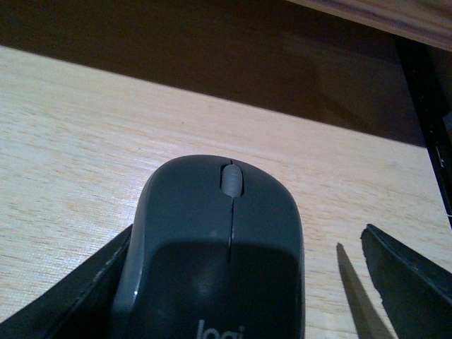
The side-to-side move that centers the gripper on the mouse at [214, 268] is 1.1cm to the left.
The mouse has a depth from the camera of 7.4cm.
